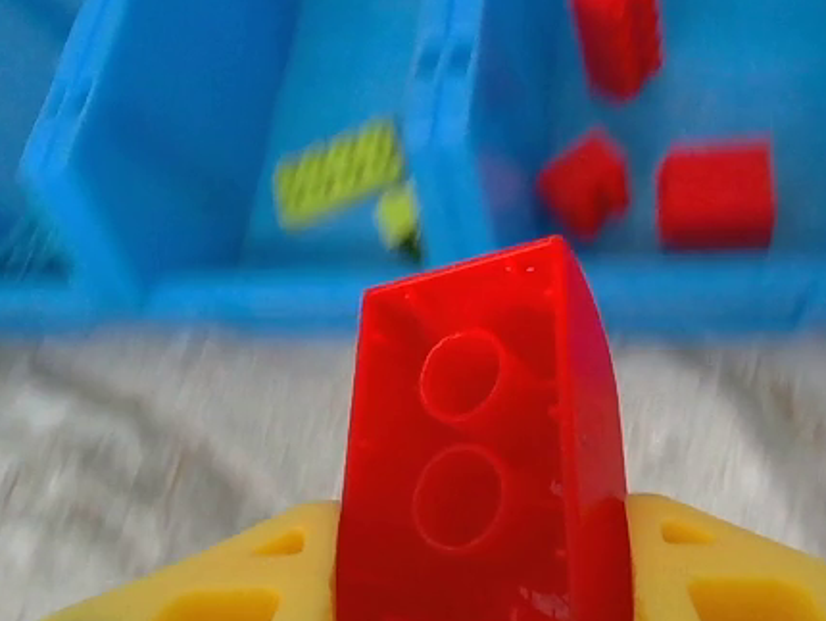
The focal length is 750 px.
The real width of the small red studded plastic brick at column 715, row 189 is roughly 0.04 m.
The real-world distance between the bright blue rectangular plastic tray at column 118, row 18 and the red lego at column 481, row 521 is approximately 0.29 m.
